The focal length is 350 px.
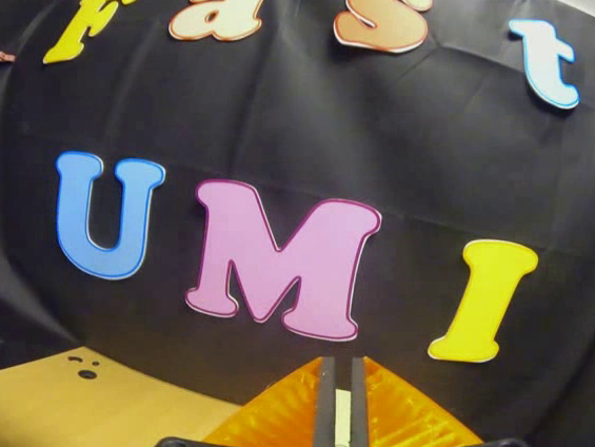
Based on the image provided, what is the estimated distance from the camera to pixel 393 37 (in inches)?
22.09

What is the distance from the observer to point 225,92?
61.7 cm

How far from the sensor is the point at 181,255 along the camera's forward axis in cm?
65.5

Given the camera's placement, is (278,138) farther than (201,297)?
No

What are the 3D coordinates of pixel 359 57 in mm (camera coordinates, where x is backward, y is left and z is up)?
(-579, -110, 367)

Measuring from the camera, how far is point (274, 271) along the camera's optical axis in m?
0.623

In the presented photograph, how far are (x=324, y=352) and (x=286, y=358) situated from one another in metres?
0.085

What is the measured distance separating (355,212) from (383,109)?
0.731 feet

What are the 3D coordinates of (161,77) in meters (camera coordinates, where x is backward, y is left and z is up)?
(-0.620, 0.303, 0.345)

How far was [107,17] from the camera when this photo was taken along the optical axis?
581 mm

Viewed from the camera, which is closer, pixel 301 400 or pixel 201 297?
pixel 301 400

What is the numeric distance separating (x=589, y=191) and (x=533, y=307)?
0.301 meters

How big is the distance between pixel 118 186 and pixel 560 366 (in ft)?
3.539

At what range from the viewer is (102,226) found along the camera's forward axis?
2.131 feet

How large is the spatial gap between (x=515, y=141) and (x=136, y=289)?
0.862 m

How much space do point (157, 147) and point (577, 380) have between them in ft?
3.629

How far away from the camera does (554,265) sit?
521 millimetres

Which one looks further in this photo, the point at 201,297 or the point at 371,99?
the point at 201,297

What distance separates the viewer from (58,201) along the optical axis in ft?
2.060

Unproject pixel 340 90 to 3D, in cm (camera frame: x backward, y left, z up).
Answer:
(-58.8, -7.5, 28.4)

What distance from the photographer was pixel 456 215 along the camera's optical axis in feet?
1.814
